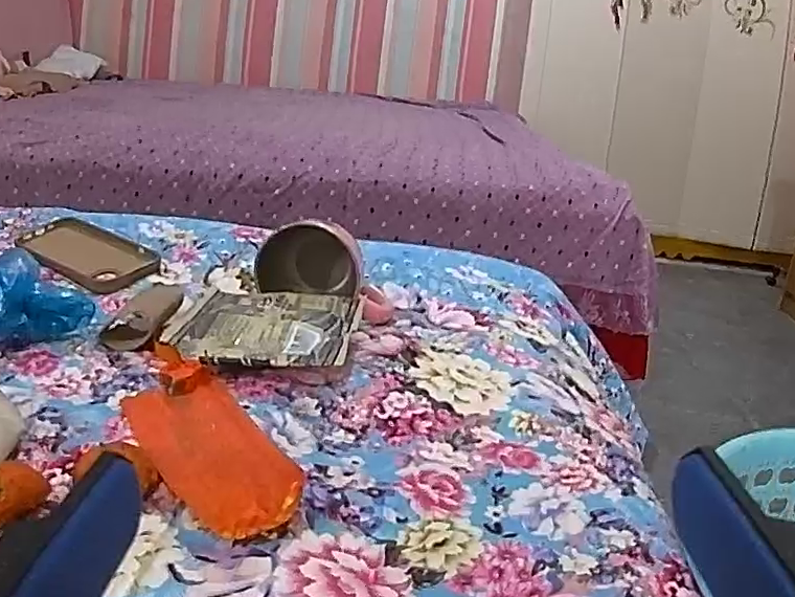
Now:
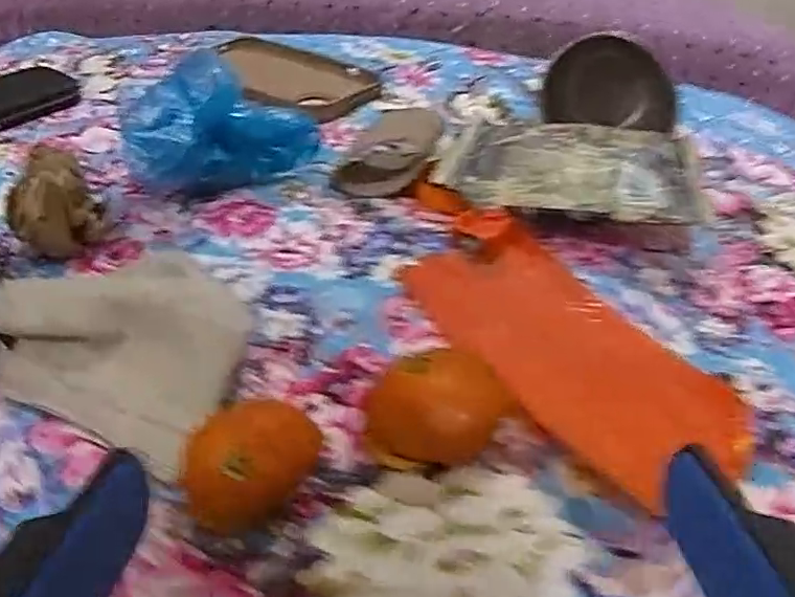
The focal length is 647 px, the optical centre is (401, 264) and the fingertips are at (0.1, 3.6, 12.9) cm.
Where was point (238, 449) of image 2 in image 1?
out of view
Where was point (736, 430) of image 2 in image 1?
[286, 495]
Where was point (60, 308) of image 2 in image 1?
out of view
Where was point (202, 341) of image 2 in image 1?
out of view
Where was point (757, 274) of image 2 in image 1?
[392, 399]
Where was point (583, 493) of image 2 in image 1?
[194, 528]
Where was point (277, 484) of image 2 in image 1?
[18, 504]
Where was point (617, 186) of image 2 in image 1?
[285, 340]
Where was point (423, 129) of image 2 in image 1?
[159, 303]
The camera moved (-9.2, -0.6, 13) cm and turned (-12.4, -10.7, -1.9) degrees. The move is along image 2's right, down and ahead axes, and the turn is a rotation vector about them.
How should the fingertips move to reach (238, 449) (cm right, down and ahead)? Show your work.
In image 1: out of view, so can't triangulate
Depth by eye ~ 13.8 cm
Right of the camera ~ -3.7 cm
Down from the camera ~ 4.2 cm
From the fingertips = (right, down, depth) - fingertips = (-3.7, 4.2, 13.8) - (0.1, 3.6, 12.9) = (-3.8, 0.6, 0.9) cm
Between the fingers? maybe
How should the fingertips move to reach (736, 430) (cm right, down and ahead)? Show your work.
In image 1: (286, 495)
Lens distortion: too large to triangulate
Depth by eye ~ 15.8 cm
Right of the camera ~ 9.3 cm
Down from the camera ~ 4.6 cm
From the fingertips = (right, down, depth) - fingertips = (9.3, 4.6, 15.8) - (0.1, 3.6, 12.9) = (9.2, 1.0, 2.9) cm
Between the fingers? no
